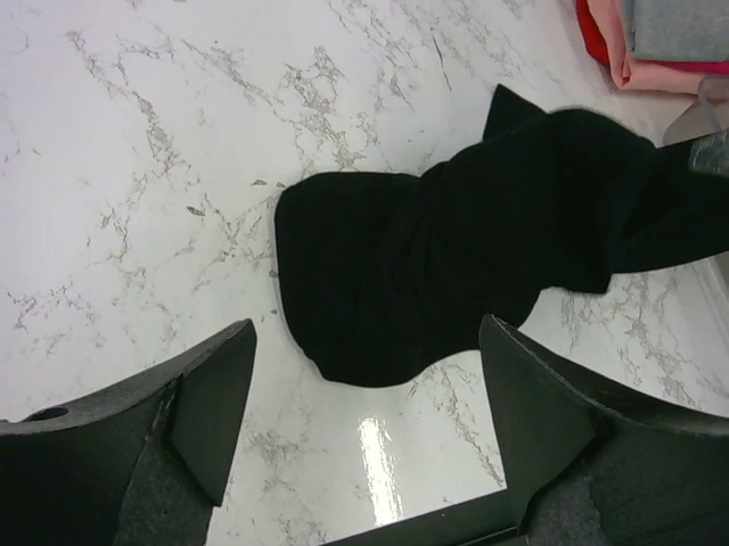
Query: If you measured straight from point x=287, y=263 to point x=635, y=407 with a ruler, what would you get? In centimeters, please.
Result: 33.7 centimeters
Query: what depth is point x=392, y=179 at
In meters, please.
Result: 0.443 meters
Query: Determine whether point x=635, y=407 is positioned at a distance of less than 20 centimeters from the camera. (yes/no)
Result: yes
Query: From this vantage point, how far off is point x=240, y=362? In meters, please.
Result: 0.132 meters
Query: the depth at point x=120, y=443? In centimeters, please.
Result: 7.0 centimeters
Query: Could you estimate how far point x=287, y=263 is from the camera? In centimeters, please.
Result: 39.1 centimeters
